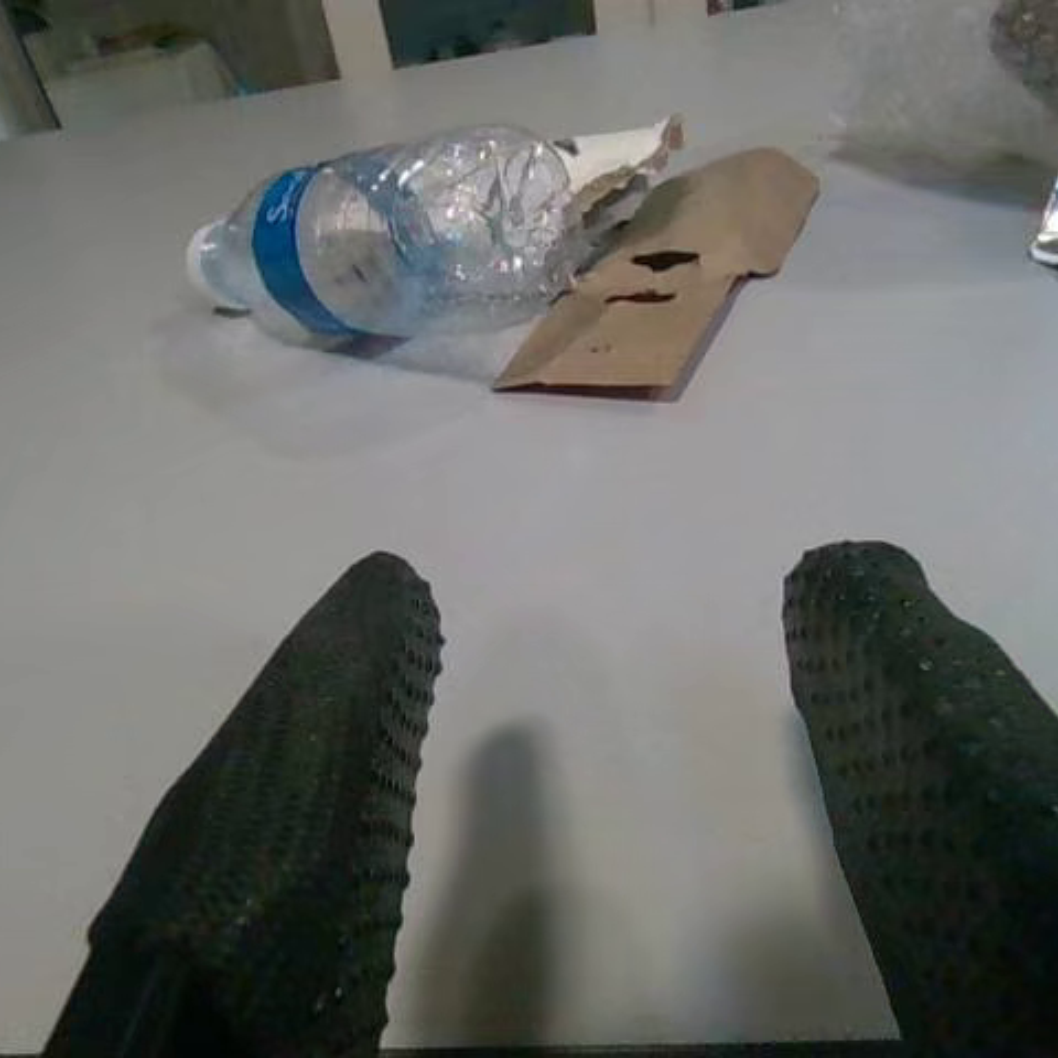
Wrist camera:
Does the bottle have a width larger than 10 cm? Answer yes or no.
no

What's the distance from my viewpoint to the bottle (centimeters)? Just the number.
24.3

